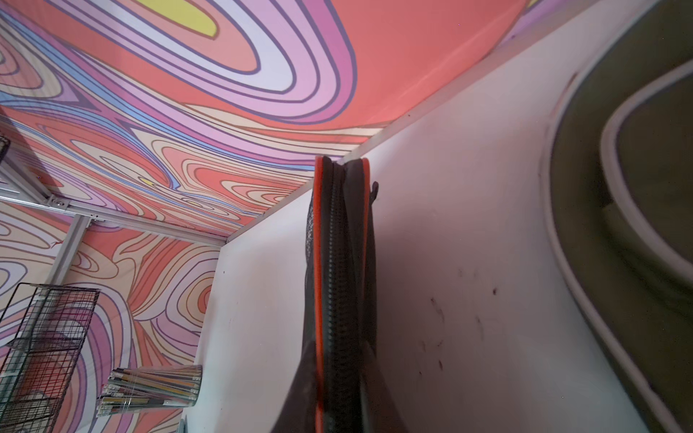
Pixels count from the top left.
Checking the spot at [324, 149] against the spot at [160, 28], the one with less depth is the spot at [160, 28].
The spot at [310, 37] has a depth from the camera of 0.221 m.
From the viewpoint of this photo, the spot at [238, 55] is 0.245 m away.
The spot at [440, 20] appears at a camera distance of 0.196 m.
From the viewpoint of this photo, the spot at [142, 82] is 0.291 m away.
The range from the camera to the spot at [532, 100] is 0.154 m.
The 3D distance between the spot at [324, 149] and the spot at [440, 20] comes to 0.201 m.
